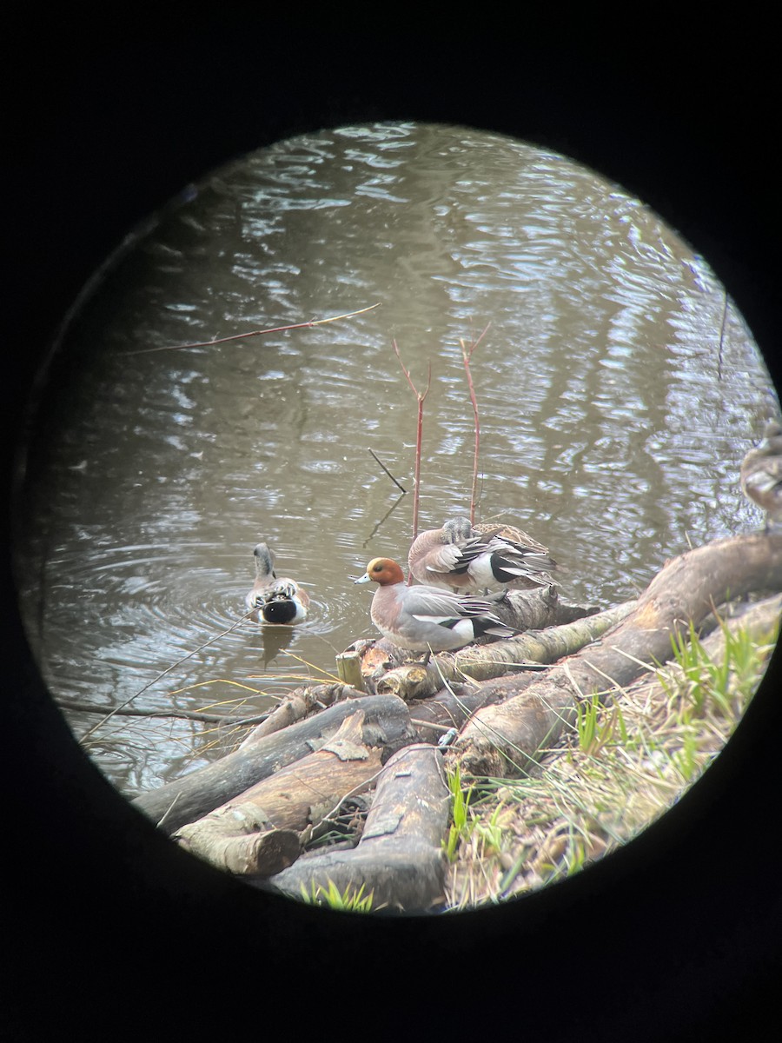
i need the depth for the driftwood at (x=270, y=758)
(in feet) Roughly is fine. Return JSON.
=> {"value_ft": 9}
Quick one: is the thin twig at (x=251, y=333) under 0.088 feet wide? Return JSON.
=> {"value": true}
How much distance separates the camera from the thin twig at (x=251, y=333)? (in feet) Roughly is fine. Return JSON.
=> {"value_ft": 10}
